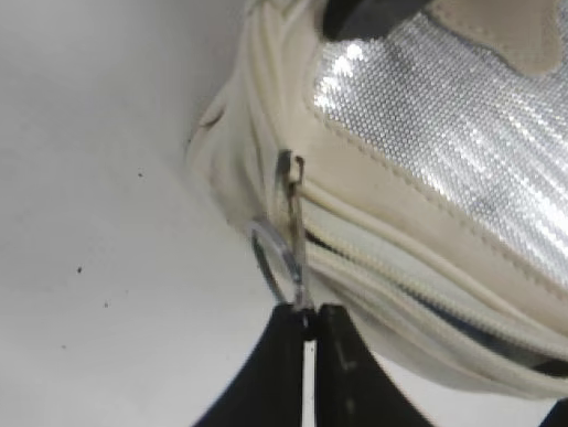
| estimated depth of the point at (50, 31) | 23 centimeters. |
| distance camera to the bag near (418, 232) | 13 centimeters. |
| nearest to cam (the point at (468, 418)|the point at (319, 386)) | The point at (319, 386). |
